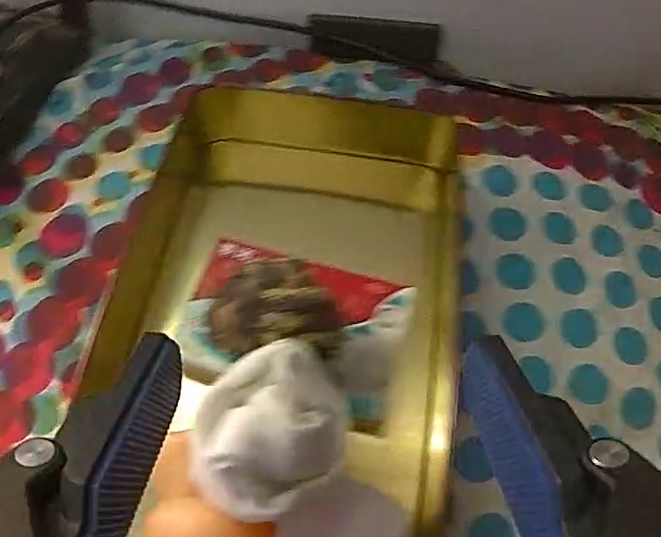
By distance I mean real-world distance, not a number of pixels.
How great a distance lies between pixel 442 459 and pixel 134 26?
1.273 ft

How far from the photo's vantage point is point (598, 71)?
1.234 feet

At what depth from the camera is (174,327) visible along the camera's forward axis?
0.924 feet

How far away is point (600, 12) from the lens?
1.099ft

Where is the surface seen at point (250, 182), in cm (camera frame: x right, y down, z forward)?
(-4.8, -5.1, 33.0)

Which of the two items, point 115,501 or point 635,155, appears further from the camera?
point 635,155

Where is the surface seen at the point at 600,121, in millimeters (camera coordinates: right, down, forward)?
(203, -104, 371)

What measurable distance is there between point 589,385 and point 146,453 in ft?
0.824

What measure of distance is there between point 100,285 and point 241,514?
17.1 cm

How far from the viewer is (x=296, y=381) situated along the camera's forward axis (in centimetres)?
17.9

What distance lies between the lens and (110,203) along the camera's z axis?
0.324 metres

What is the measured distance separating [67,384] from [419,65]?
31.5cm

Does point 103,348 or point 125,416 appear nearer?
point 125,416

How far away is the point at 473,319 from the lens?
0.294 meters

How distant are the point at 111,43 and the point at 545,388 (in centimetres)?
39.9

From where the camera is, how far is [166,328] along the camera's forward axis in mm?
282

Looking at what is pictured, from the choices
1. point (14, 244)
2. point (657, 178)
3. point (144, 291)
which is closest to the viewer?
point (144, 291)

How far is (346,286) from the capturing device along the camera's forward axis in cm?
27.2

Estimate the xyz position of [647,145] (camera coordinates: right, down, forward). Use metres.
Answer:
(0.238, -0.085, 0.360)

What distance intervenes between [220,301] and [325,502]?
3.55 inches

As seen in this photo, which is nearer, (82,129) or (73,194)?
(73,194)

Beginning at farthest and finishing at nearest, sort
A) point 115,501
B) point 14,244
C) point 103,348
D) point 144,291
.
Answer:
point 14,244 → point 144,291 → point 103,348 → point 115,501

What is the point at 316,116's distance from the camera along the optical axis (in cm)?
31.3
